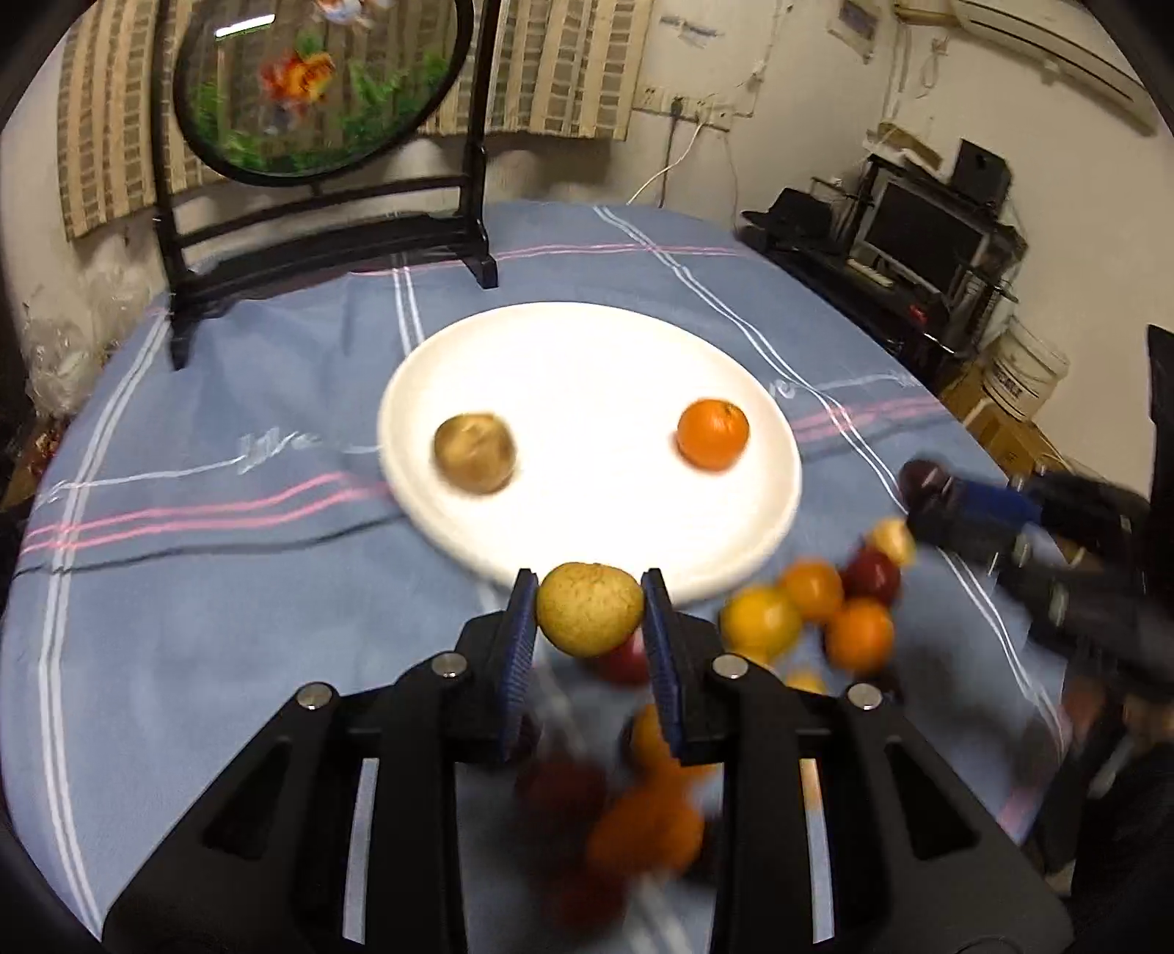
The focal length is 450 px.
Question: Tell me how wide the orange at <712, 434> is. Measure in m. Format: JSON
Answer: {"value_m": 0.044}

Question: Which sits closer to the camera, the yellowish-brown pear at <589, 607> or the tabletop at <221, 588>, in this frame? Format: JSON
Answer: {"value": "yellowish-brown pear"}

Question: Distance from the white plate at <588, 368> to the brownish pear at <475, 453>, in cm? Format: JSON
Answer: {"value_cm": 14.3}

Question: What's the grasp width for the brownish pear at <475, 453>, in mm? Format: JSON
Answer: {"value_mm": 43}

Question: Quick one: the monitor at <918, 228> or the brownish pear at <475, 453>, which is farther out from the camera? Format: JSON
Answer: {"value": "monitor"}

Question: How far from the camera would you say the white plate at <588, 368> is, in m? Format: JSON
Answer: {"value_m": 0.335}

